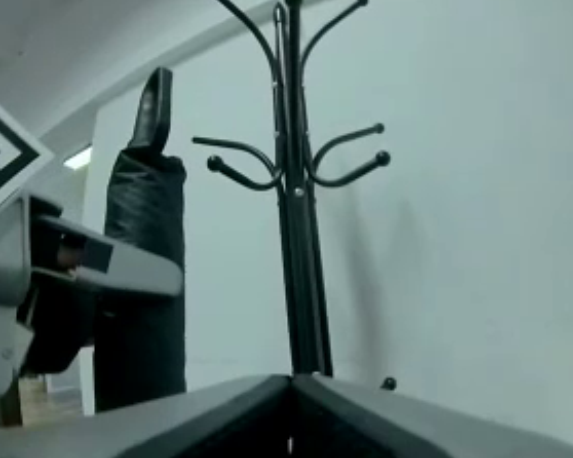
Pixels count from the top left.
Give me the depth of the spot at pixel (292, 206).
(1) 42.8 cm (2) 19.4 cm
1

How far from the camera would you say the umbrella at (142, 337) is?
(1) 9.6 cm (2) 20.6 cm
2

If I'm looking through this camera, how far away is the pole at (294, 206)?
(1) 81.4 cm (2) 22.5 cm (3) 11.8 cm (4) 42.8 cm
4

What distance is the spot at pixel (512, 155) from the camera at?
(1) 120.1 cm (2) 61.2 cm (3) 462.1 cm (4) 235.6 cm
2

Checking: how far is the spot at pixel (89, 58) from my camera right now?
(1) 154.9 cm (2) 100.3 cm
1

